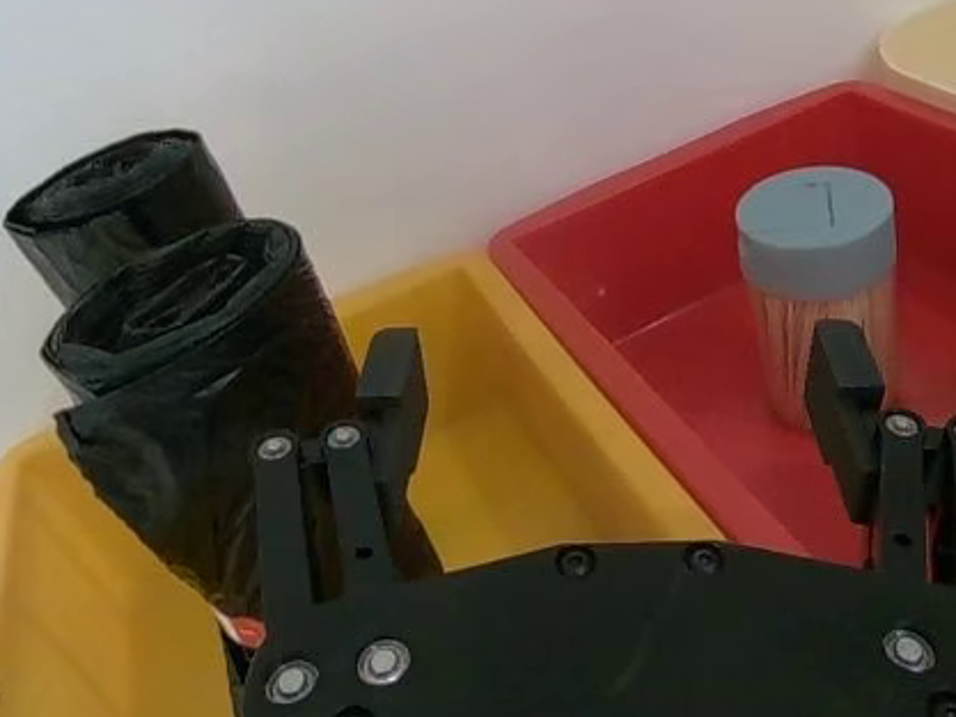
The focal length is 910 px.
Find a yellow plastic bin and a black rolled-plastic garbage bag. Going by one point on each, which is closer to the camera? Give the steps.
Yellow plastic bin: pixel (85, 708), depth ≈ 27.2 cm
Black rolled-plastic garbage bag: pixel (127, 200), depth ≈ 21.4 cm
Comparison: 21.4 < 27.2
Closer to the camera: black rolled-plastic garbage bag
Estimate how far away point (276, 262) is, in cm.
17.0
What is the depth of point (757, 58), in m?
0.400
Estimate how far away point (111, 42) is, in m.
0.278
